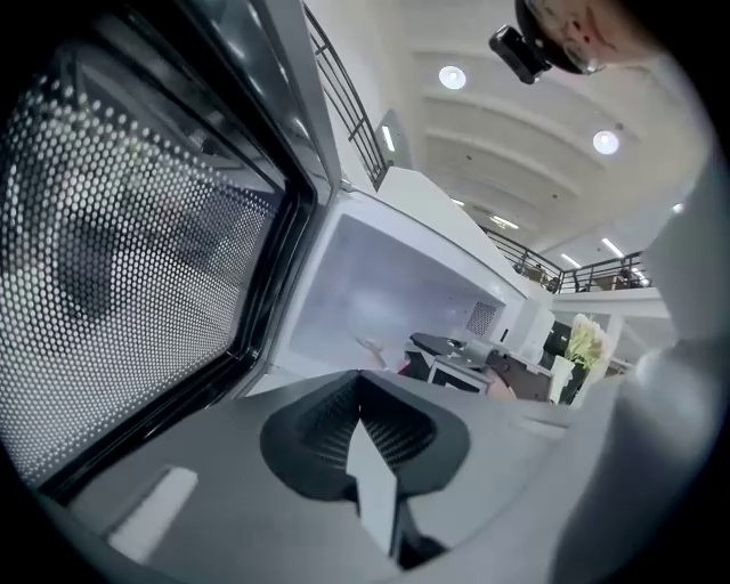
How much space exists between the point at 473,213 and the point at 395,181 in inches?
145.82

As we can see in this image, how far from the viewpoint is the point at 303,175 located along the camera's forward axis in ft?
0.296

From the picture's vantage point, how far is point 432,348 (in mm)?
214

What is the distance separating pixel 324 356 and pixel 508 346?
298mm

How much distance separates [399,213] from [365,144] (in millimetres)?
4044

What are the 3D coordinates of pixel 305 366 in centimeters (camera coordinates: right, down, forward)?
(-7.5, 10.0, 21.4)

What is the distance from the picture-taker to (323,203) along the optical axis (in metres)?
0.139

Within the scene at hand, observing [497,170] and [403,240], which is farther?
[497,170]

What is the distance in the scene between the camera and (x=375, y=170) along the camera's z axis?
12.401 ft

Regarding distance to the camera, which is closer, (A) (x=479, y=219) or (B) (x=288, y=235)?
(B) (x=288, y=235)

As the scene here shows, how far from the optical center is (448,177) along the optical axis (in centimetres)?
506.2

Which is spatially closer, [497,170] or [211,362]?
[211,362]

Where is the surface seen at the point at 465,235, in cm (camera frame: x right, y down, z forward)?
(207.1, -111.1, 304.2)

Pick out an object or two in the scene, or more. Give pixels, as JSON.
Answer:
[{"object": "door", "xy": [137, 262]}]

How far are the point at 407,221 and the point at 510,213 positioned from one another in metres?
7.311

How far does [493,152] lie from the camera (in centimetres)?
334.8

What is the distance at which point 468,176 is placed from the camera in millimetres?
4569

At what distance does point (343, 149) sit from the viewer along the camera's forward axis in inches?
93.08
